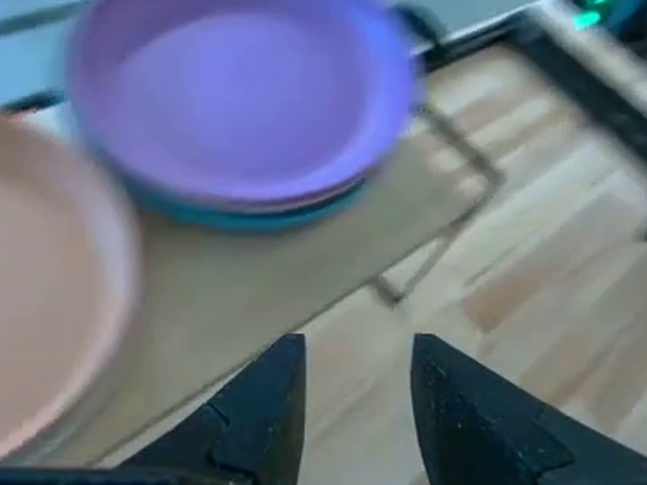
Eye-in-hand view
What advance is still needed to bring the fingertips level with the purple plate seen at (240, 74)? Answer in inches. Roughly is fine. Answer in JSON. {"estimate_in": 10}
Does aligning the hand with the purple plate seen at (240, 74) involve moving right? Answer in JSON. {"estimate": false}
